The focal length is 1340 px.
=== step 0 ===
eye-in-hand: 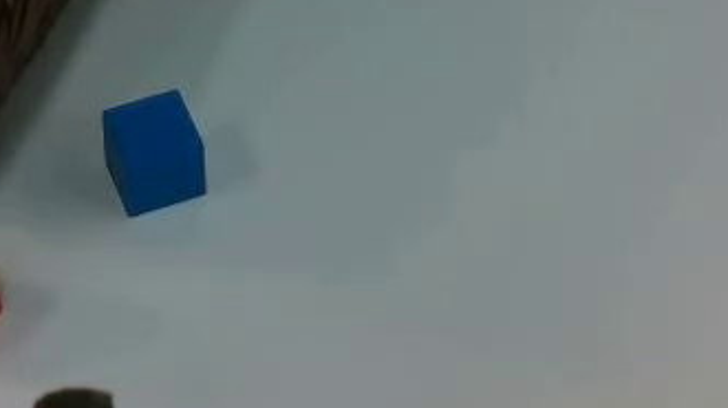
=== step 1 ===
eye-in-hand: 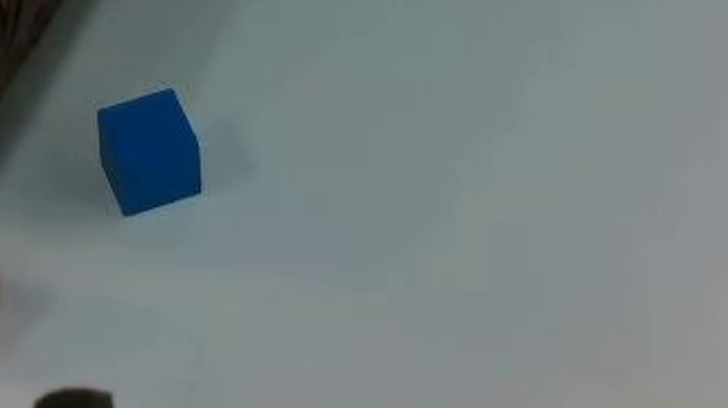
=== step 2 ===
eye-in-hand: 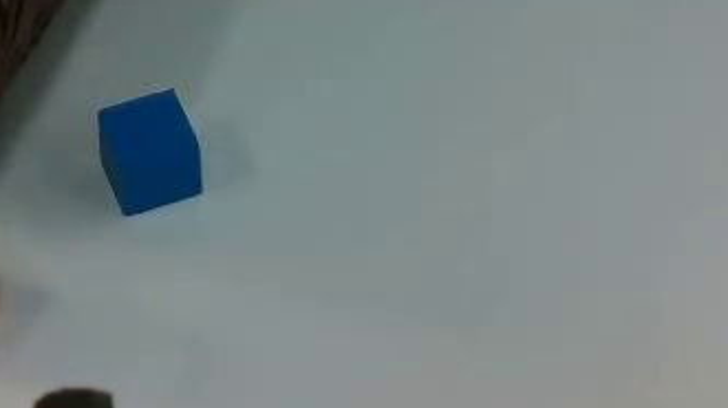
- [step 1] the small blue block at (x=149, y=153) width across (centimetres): 3.7
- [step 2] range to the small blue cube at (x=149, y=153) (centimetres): 46.2
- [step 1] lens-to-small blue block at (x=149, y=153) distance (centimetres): 46.2
